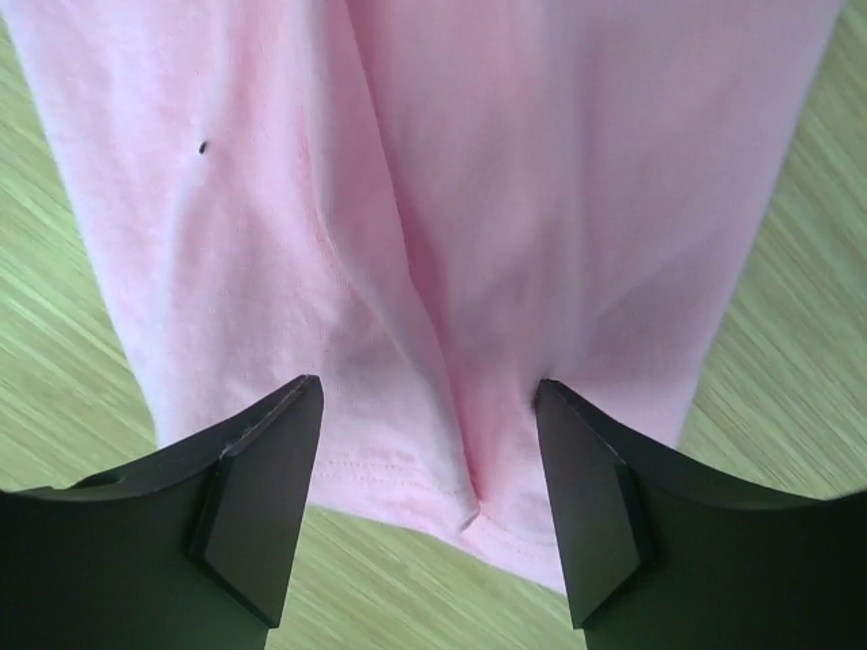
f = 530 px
What is the Euclidean distance from the gripper fingertips to the pink fabric near [447, 203]? Answer: 51 mm
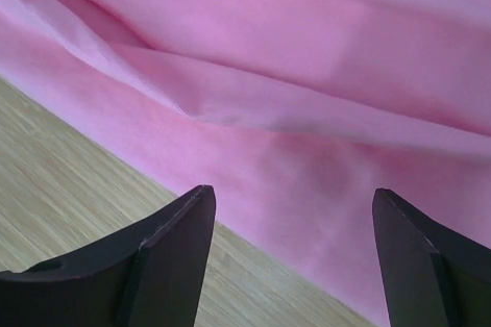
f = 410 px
What is the Euclidean distance from the gripper fingertips to the pink fabric near [300, 55]? Answer: 70 mm
